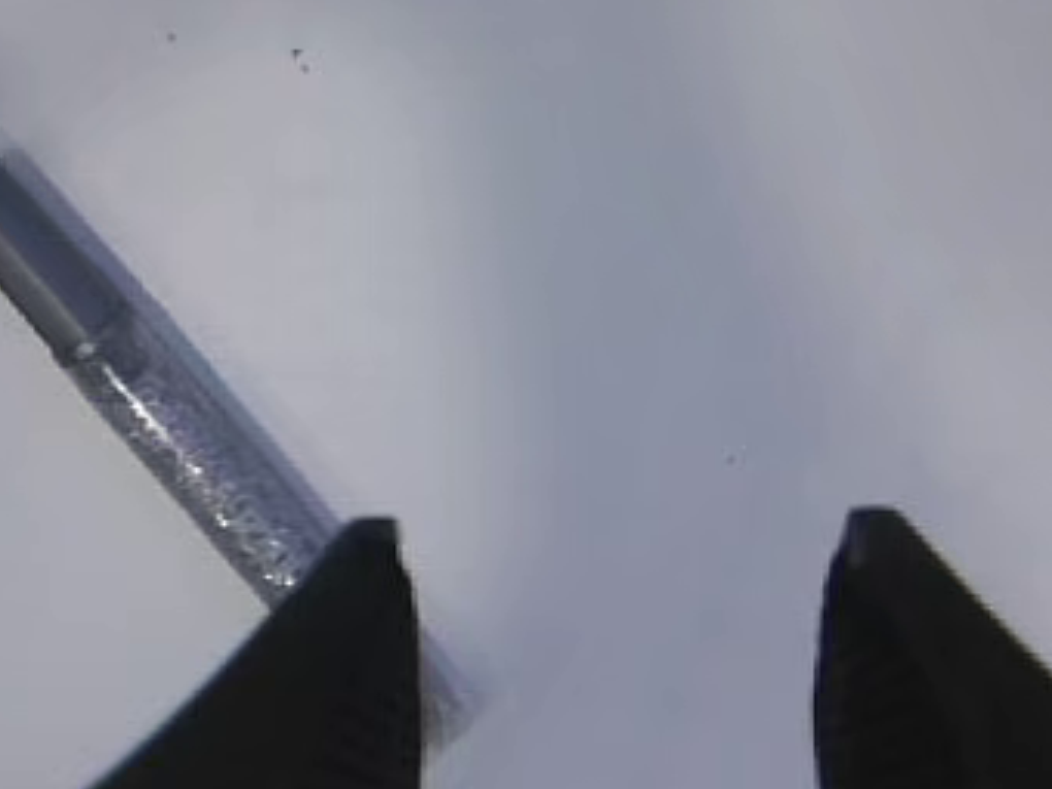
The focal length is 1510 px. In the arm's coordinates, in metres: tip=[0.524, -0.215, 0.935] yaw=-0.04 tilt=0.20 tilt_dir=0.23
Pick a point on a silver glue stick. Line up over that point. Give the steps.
Silver glue stick: pixel (143, 375)
Going straight down, the gripper lands at: (434, 89)
Offset right in the image: about -0.049 m
Offset up in the image: about -0.041 m
Image right, in the arm's axes = (cos(yaw), sin(yaw)) = (cos(-0.04), sin(-0.04)) = (0.999, -0.040)
Image up, in the arm's axes = (-sin(yaw), cos(yaw)) = (0.040, 0.999)
Move = offset right * image right + offset up * image up = -0.049 * (0.999, -0.040) + (-0.041) * (0.040, 0.999) = (-0.051, -0.039) m
Target = tip + move = (0.524, -0.215) + (-0.051, -0.039) = (0.473, -0.254) m
Length of the move = sqrt((-0.051)^2 + (-0.039)^2) = 0.064 m
Lined up before the move (within 0.02 m)? 0.064 >= 0.02, so no
